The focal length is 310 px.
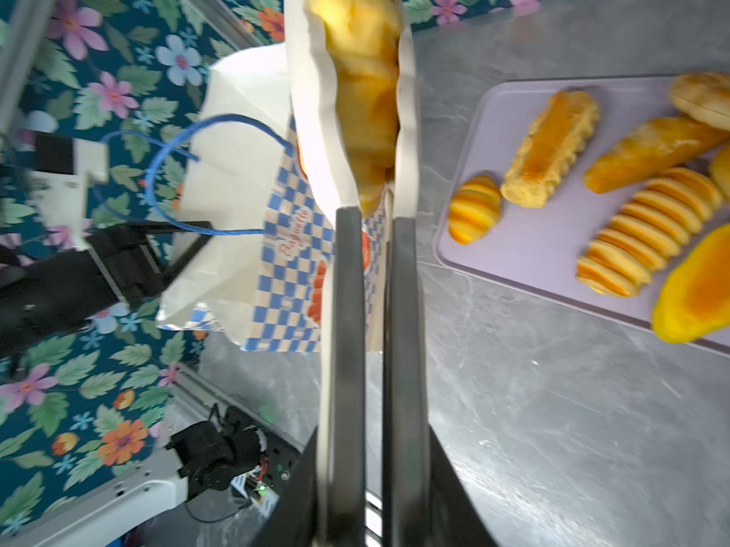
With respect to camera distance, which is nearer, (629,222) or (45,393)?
(629,222)

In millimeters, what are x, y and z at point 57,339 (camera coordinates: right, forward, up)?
(-554, 569, -111)

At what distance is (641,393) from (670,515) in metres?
0.105

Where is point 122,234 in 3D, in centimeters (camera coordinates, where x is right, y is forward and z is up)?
(-21.2, 27.2, 3.3)

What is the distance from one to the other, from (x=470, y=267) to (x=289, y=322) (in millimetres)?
275

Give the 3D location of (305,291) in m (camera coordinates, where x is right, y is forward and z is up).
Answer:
(-0.051, 0.270, -0.014)

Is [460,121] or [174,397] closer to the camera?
[460,121]

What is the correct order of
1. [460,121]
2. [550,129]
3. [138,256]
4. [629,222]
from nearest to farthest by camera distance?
[138,256], [629,222], [550,129], [460,121]

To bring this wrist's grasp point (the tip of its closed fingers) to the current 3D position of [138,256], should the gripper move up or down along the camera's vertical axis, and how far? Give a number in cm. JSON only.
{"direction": "up", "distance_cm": 6.2}

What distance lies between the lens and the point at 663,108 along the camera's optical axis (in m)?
0.348

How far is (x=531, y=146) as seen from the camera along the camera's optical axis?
1.235ft

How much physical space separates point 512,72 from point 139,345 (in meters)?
0.865

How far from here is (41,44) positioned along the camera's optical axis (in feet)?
1.619

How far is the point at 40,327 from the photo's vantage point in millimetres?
247

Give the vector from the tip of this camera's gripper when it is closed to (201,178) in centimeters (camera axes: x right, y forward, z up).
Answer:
(-17.9, 24.0, 14.6)

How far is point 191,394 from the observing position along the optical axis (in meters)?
0.709

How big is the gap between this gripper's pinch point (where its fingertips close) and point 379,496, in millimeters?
427

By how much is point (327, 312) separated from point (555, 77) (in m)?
0.520

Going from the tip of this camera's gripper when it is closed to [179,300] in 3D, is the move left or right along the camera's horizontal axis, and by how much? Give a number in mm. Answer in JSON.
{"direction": "left", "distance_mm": 187}

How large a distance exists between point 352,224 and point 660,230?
378mm

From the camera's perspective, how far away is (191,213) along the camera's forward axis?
33.2cm

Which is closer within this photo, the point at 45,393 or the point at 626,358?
the point at 626,358

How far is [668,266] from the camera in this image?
0.323 metres

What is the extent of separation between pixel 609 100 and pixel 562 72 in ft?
0.252

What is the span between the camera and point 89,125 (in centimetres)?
55.8

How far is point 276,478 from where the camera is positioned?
537 mm

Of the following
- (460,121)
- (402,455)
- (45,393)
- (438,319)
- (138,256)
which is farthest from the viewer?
(45,393)
